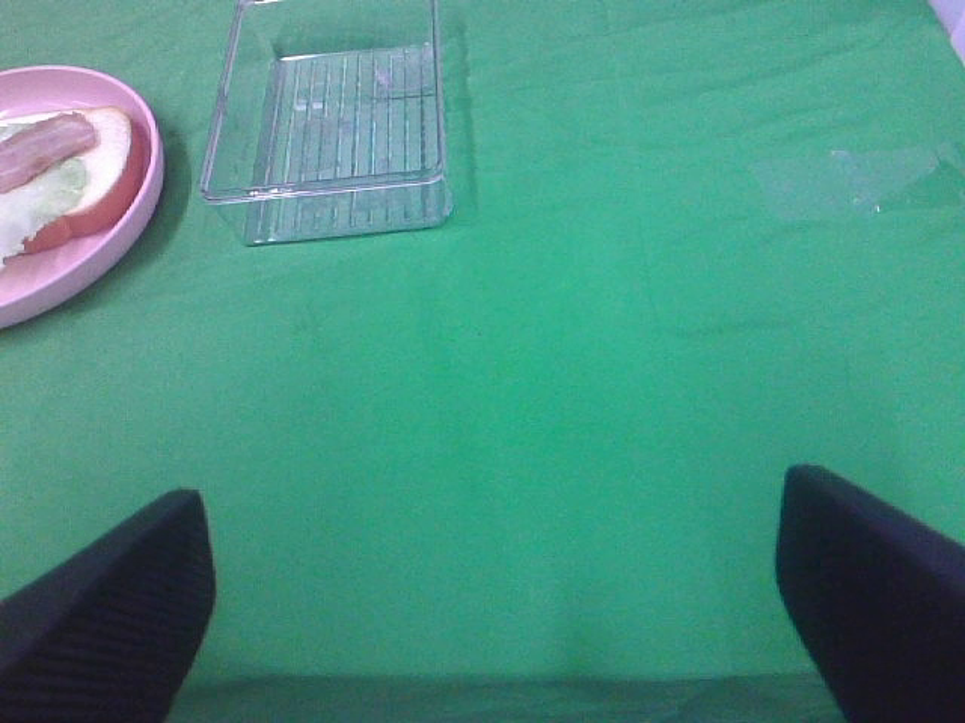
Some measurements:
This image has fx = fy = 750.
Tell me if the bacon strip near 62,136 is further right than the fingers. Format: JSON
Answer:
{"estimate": false}
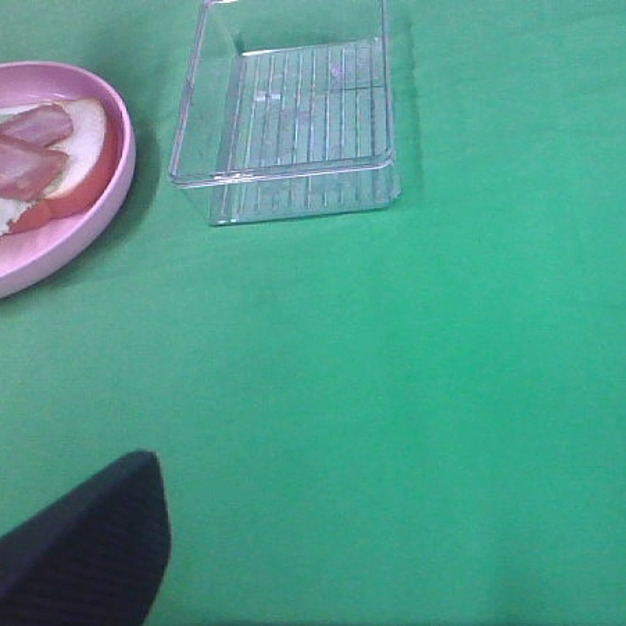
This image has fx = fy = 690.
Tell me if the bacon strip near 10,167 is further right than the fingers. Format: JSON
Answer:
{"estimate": false}
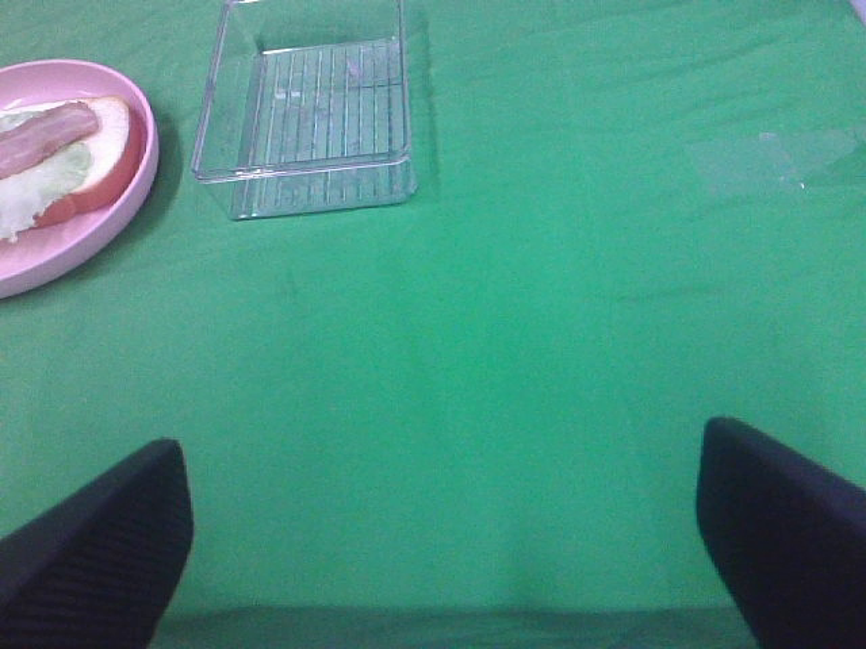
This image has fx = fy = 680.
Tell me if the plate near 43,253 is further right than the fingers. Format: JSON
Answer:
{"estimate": false}
